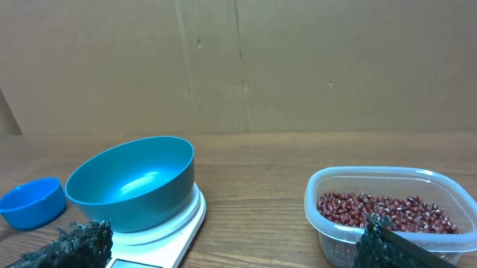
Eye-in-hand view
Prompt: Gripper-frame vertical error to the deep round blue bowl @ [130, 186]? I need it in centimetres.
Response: down by 16.1

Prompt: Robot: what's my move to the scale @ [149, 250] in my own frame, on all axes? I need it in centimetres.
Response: left by 10.8 / down by 17.7 / forward by 15.3

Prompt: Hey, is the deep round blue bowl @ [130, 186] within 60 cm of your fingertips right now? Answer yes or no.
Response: Yes.

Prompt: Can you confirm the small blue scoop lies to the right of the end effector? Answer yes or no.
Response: No.

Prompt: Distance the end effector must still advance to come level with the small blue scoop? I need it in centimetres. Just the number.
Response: 23.8

